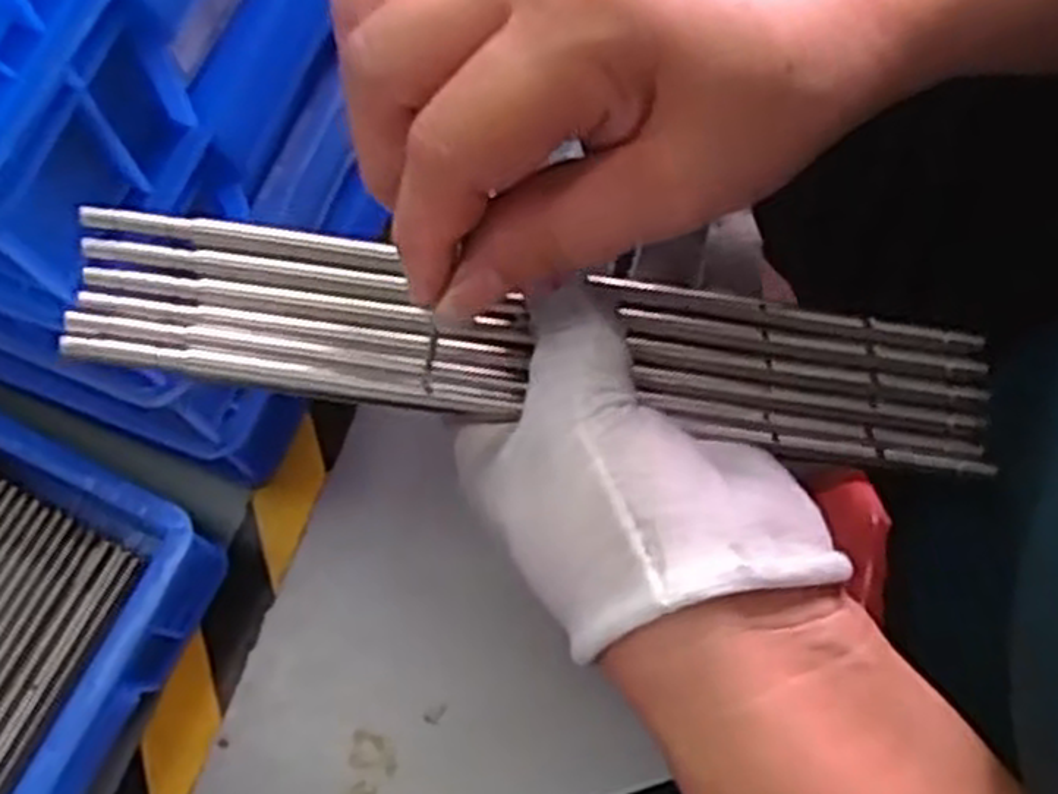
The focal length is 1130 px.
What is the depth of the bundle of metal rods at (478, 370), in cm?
30.5
